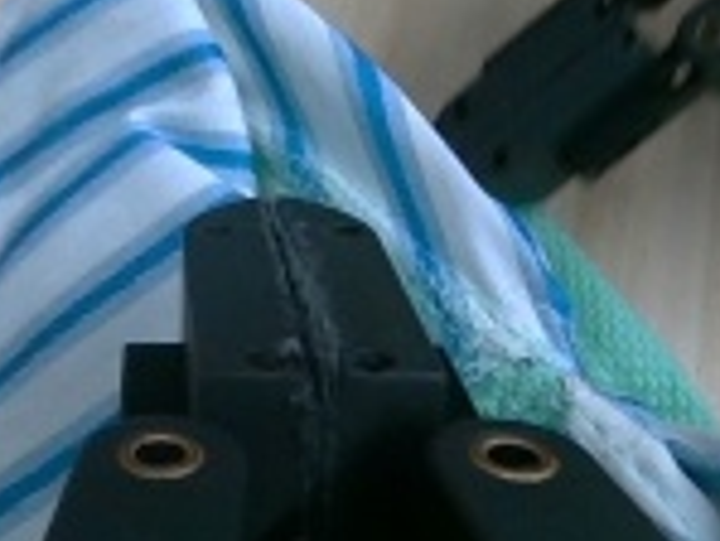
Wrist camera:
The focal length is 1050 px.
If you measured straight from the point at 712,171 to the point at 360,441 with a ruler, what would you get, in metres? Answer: 0.183 metres.
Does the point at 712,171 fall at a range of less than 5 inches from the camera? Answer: No.
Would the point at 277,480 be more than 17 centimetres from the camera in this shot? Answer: No.
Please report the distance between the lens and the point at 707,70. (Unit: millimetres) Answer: 170 millimetres.
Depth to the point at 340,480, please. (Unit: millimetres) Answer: 79 millimetres.
